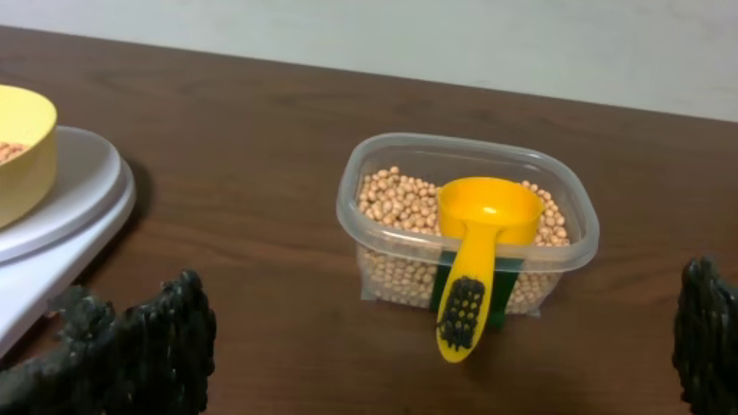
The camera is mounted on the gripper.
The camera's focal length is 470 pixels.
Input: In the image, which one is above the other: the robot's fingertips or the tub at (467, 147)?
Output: The tub at (467, 147)
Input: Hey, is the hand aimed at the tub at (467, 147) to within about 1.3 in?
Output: No
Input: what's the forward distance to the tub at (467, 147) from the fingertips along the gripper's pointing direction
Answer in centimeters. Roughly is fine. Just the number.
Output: 24
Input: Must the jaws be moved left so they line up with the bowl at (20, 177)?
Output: Yes
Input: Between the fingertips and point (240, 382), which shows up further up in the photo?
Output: The fingertips
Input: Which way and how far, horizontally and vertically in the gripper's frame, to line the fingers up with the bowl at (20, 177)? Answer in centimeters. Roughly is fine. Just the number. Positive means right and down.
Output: -22, 4
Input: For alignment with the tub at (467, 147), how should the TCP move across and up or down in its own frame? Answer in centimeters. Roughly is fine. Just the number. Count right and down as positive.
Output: 2, 7
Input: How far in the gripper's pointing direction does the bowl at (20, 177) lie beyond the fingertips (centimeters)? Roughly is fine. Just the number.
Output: 15
